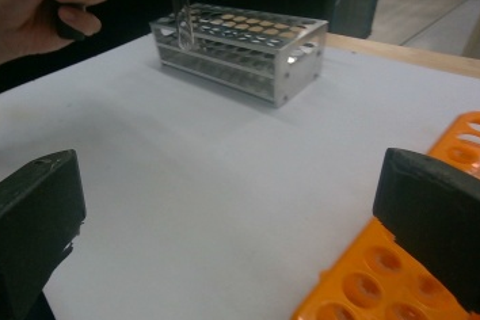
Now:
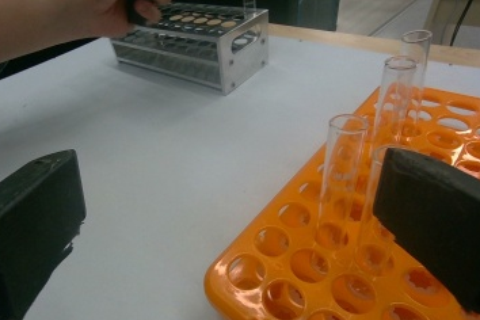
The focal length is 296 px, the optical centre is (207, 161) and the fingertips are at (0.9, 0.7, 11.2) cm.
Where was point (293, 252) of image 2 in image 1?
[388, 306]
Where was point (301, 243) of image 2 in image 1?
[395, 296]
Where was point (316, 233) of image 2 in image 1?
[411, 286]
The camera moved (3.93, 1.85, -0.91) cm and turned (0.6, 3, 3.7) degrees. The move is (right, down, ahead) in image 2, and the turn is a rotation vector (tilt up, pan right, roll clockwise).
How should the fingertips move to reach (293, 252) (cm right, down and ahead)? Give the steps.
In image 1: (388, 306)
Lens distortion: small
With the camera's turn undone = (388, 306) rotated by (-0.6, -3, -3.7) degrees = (377, 294)
Shift in x = 377 - 293 = 84 px
Pixels from centre = 377 - 207 = 170 px
Depth = (focal length · move right - pixels from centre · move ahead) / shift = (296 · 3.93 - 170 · (-0.91)) / 84 = (1163.28 - (-154.7)) / 84 = 1317.98 / 84 = 15.7 cm
Right of the camera = (x - centre x) · depth / focal length = (293 - 207) · 15.7 / 296 = 4.6 cm
Down from the camera = (y - centre y) · depth / focal length = (252 - 161) · 15.7 / 296 = 4.8 cm
From the fingertips = (right, down, depth) - fingertips = (4.6, 4.8, 15.7) - (0.9, 0.7, 11.2) = (3.7, 4.1, 4.5) cm
Between the fingers? no
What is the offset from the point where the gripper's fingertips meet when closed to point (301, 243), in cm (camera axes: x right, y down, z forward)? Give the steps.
In image 1: (395, 296)
Lens distortion: small
With the camera's turn undone = (395, 296) rotated by (-0.6, -3, -3.7) degrees = (383, 284)
Shift in x = 383 - 301 = 82 px
Pixels from centre = 383 - 207 = 176 px
Depth = (focal length · move right - pixels from centre · move ahead) / shift = (296 · 3.93 - 176 · (-0.91)) / 82 = (1163.28 - (-160.16)) / 82 = 1323.44 / 82 = 16.1 cm
Right of the camera = (x - centre x) · depth / focal length = (301 - 207) · 16.1 / 296 = 5.1 cm
Down from the camera = (y - centre y) · depth / focal length = (243 - 161) · 16.1 / 296 = 4.5 cm
From the fingertips = (right, down, depth) - fingertips = (5.1, 4.5, 16.1) - (0.9, 0.7, 11.2) = (4.2, 3.8, 4.9) cm
Between the fingers? no
